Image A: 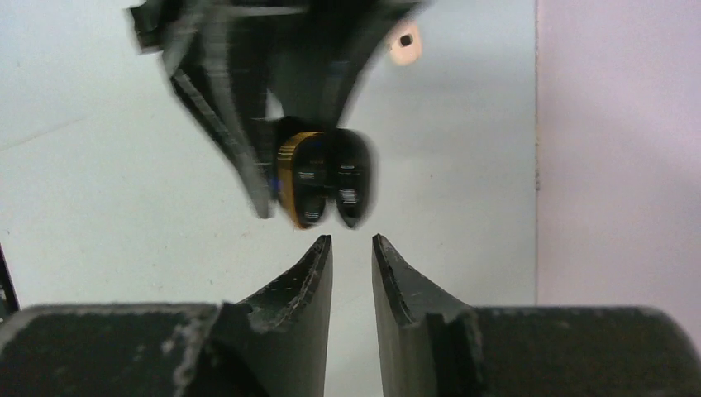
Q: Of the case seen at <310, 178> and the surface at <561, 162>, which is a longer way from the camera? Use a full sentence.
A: Of the case seen at <310, 178> and the surface at <561, 162>, the one with the larger depth is the surface at <561, 162>.
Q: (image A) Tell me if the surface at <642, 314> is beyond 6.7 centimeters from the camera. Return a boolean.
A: false
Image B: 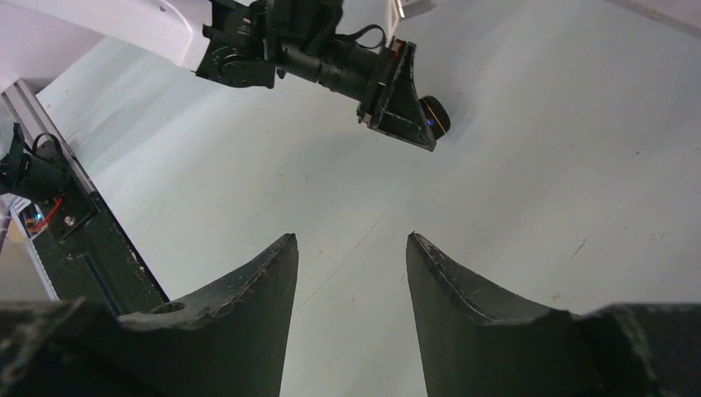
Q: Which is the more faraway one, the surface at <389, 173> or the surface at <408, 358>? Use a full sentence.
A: Looking at the surface at <389, 173> and the surface at <408, 358>, the one further back is the surface at <389, 173>.
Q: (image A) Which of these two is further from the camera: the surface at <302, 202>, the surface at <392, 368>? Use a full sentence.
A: Seen from the camera, of the surface at <302, 202> and the surface at <392, 368> the further one is the surface at <302, 202>.
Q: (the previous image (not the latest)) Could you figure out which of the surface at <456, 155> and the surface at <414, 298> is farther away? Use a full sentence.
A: Of the surface at <456, 155> and the surface at <414, 298>, the more distant from the viewpoint is the surface at <456, 155>.
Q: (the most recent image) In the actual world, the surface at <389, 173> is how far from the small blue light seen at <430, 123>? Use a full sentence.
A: From the surface at <389, 173> to the small blue light seen at <430, 123> it is 8.1 centimeters.
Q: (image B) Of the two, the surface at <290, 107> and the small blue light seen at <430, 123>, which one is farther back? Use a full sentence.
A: Comparing the surface at <290, 107> with the small blue light seen at <430, 123>, the object at greater depth is the surface at <290, 107>.
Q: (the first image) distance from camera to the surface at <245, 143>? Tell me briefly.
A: The surface at <245, 143> is at a depth of 14.0 centimeters.
